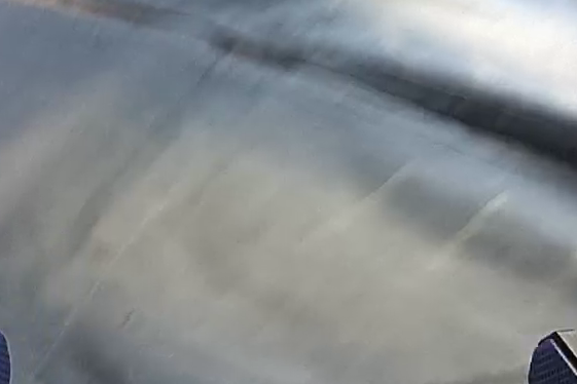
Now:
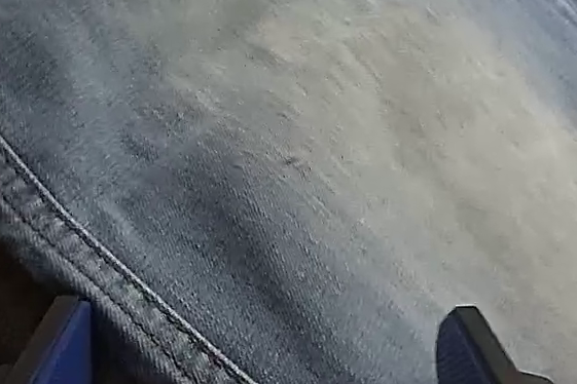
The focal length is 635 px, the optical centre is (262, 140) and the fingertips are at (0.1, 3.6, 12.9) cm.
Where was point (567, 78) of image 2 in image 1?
[350, 159]
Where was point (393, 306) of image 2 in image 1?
out of view
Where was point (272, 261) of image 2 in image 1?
[127, 382]
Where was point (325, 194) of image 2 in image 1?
[156, 329]
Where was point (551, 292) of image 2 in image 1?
[355, 332]
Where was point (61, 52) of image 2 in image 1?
out of view
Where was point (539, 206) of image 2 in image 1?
[333, 273]
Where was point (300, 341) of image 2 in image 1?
out of view
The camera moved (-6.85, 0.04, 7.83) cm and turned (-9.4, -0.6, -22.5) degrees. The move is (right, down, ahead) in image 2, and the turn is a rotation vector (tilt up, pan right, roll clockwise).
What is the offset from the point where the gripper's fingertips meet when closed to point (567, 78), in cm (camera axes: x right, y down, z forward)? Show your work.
Match in image 1: (350, 159)
Lens distortion: too large to triangulate
Depth by eye ≈ 22.4 cm
Right of the camera ≈ 11.7 cm
Down from the camera ≈ -2.4 cm
From the fingertips = (right, down, depth) − fingertips = (11.7, -2.4, 22.4) − (0.1, 3.6, 12.9) = (11.6, -6.0, 9.5) cm
Is that point where the fingertips would close? no
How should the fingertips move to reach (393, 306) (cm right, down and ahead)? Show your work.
Match in image 1: out of view, so can't triangulate
Depth by eye ≈ 14.3 cm
Right of the camera ≈ 3.1 cm
Down from the camera ≈ 3.9 cm
From the fingertips = (right, down, depth) − fingertips = (3.1, 3.9, 14.3) − (0.1, 3.6, 12.9) = (3.0, 0.3, 1.4) cm
Is that point where the fingertips would close? maybe
